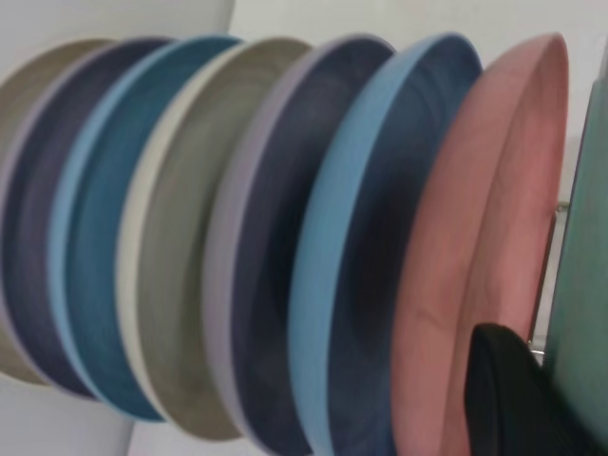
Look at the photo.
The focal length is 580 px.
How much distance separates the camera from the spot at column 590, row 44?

Depth: 0.347 meters.

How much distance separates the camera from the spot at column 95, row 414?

Depth: 0.444 meters.

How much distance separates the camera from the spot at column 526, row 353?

Depth: 0.112 meters.

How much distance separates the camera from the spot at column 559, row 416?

Depth: 0.093 meters.

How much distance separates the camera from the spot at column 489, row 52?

Depth: 0.372 meters.

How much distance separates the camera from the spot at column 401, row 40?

Depth: 0.395 meters.

